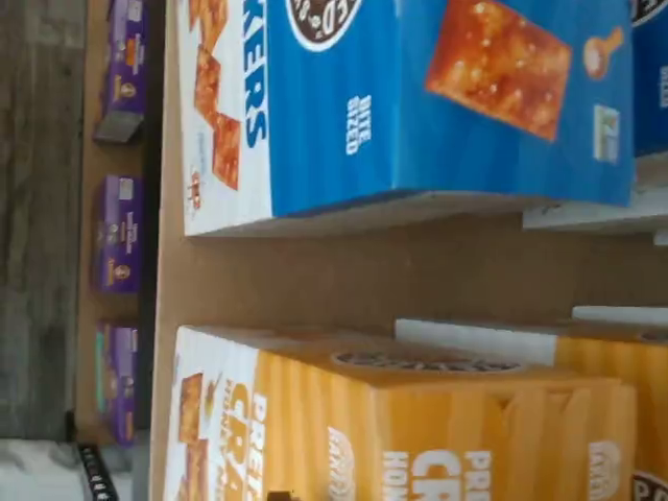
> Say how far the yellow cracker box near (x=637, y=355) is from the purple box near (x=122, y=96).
676 millimetres
